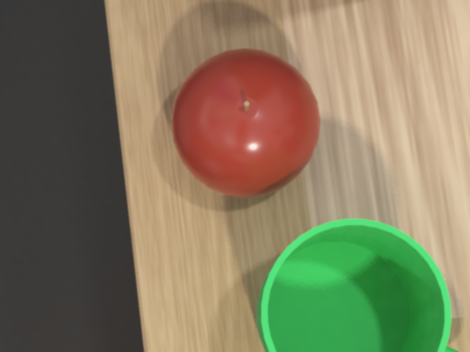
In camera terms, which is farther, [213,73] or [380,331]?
[380,331]

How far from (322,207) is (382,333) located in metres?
0.077

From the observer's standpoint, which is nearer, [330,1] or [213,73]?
[213,73]

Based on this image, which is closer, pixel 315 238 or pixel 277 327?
pixel 315 238

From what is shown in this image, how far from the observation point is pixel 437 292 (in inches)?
18.37

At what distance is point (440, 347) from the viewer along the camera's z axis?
453 mm

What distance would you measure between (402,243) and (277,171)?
7.6 cm

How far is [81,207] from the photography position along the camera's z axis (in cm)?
124.4

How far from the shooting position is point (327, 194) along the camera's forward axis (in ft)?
1.839

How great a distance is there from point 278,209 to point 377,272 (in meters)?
0.066

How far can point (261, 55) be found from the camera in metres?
0.510

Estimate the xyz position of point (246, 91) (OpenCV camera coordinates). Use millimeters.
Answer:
(6, -43, 495)

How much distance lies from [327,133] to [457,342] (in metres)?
0.139

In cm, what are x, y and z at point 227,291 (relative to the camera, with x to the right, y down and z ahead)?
(-0.4, 6.5, 55.3)

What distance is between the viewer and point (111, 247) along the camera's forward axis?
123.7cm

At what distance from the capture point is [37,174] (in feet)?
4.103

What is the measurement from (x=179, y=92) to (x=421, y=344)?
0.588 ft

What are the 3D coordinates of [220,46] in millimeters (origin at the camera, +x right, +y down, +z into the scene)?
(-8, -76, 574)

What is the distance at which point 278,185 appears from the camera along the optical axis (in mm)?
517

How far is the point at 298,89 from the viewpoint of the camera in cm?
50.6

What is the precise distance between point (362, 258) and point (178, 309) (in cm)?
10.7
